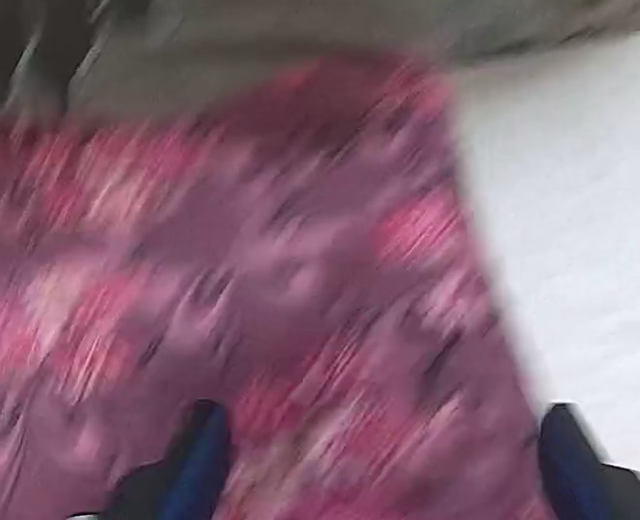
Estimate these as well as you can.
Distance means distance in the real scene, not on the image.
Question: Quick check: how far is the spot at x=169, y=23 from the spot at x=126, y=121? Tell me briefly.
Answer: Estimated: 0.047 m.

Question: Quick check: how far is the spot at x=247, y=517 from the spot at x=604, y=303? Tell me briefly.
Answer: Estimated: 0.119 m.

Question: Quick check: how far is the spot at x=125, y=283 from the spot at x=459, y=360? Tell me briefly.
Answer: Estimated: 0.113 m.

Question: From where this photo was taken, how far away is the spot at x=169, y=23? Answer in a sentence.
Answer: Its depth is about 0.241 m.

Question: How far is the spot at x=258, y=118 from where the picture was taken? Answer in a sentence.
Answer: The camera is 0.236 m from the spot at x=258, y=118.

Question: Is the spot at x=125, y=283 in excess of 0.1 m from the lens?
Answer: Yes.

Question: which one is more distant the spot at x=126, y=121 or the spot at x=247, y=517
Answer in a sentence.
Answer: The spot at x=126, y=121 is more distant.

